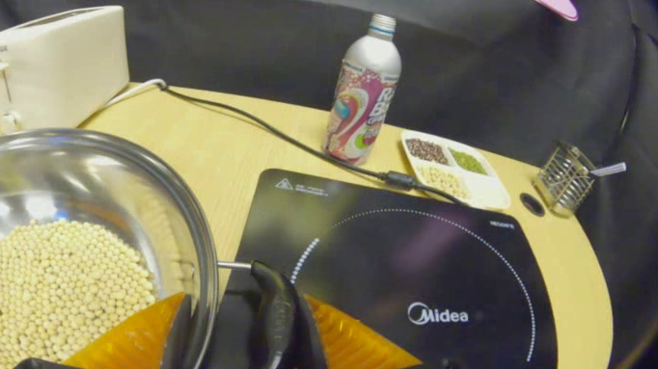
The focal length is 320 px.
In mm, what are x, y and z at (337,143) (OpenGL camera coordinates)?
(11, 56, -372)

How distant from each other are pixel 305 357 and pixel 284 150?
0.307 m

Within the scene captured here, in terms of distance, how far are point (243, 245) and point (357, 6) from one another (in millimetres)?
529

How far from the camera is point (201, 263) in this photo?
0.460 ft

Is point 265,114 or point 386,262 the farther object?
point 265,114

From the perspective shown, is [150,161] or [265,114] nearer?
[150,161]

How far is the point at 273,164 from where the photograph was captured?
0.347 metres

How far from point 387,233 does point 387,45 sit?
0.224 metres

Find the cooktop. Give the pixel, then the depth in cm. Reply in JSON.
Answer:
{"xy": [419, 279], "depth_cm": 20.0}

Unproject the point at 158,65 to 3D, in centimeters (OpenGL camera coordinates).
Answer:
(-33.6, 28.5, -52.9)

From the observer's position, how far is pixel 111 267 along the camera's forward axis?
0.164 m

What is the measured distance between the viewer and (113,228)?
184 millimetres

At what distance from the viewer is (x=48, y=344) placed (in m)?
0.101

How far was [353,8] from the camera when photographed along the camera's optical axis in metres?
0.493

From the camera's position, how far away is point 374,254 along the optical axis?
20.9 cm

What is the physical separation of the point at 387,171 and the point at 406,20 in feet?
1.175

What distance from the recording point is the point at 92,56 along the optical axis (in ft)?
0.954

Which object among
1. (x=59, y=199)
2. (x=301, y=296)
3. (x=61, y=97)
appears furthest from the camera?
(x=61, y=97)
